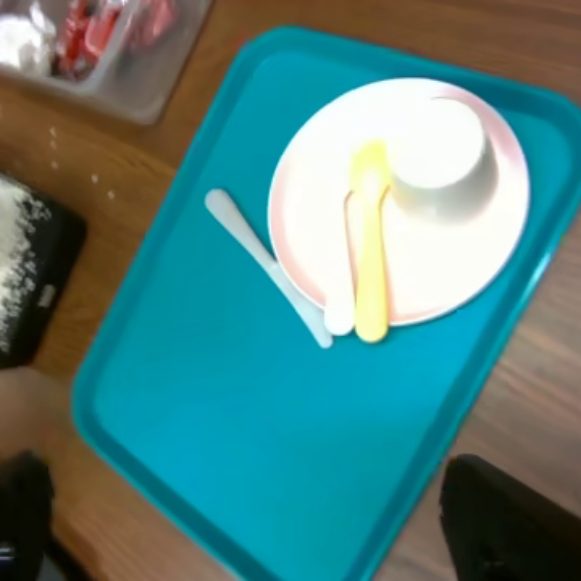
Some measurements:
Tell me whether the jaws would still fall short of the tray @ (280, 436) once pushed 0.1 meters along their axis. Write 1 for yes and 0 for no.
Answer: 1
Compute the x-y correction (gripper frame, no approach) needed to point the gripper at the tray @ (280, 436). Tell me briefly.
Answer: Shift 0.025 meters right and 0.202 meters down.
